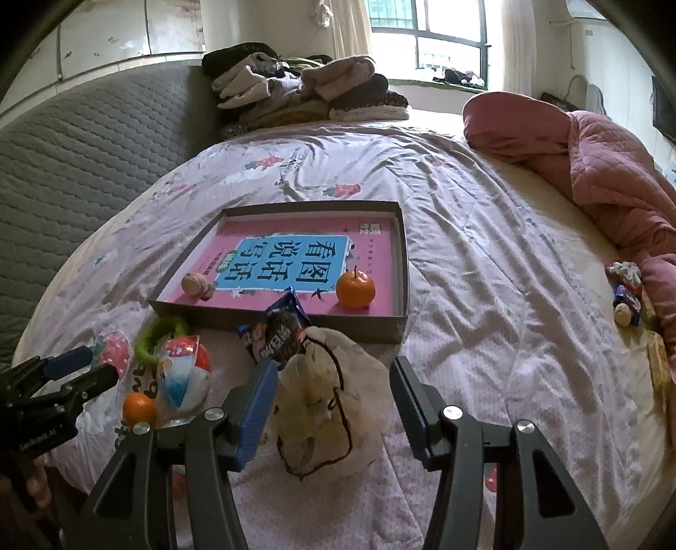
From where the camera stands, is pixel (243, 439) or pixel (474, 216) closer?
[A] pixel (243, 439)
[B] pixel (474, 216)
Answer: [A]
From where the camera stands, is pixel (208, 200) or pixel (481, 202) closer?
[A] pixel (481, 202)
[B] pixel (208, 200)
Answer: [A]
From where the camera stands, is pixel (538, 328) or pixel (264, 363) closer?
[A] pixel (264, 363)
[B] pixel (538, 328)
Answer: [A]
what is distance of pixel (554, 226) to the camera
[A] 13.9 inches
[B] 3.4 inches
[C] 6.9 inches
Answer: [A]
Calculate the distance from pixel (474, 216) to pixel (554, 226).
[A] 7.5 inches
[B] 14.0 inches
Answer: [A]
